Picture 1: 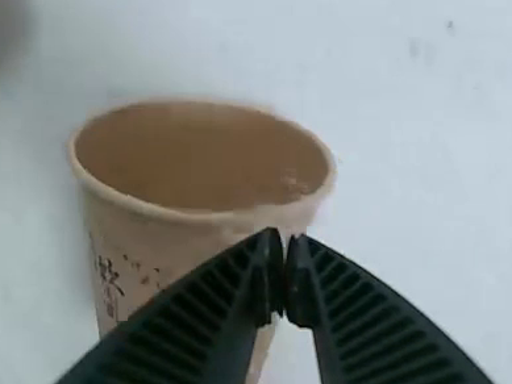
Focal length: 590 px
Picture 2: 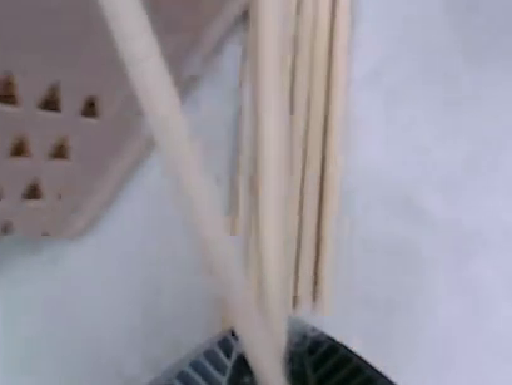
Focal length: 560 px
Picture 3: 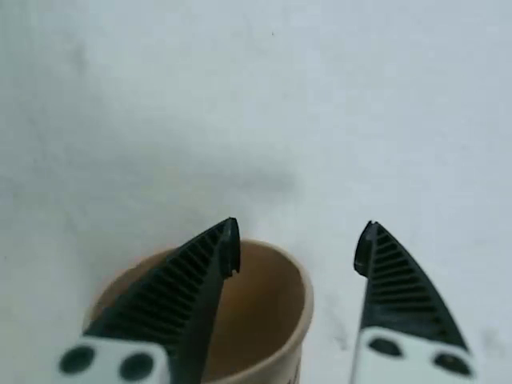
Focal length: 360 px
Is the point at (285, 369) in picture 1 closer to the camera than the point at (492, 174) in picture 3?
no
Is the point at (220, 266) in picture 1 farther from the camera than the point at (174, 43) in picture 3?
no
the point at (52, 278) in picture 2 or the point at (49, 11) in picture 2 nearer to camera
point at (49, 11) in picture 2
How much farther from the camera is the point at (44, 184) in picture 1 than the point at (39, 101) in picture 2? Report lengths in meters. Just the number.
0.062
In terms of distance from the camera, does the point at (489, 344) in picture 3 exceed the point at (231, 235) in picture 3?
yes
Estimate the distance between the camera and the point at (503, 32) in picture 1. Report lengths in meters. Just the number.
0.199
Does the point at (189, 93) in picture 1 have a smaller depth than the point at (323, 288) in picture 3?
no
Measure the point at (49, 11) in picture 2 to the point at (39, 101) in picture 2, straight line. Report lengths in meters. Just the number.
0.027
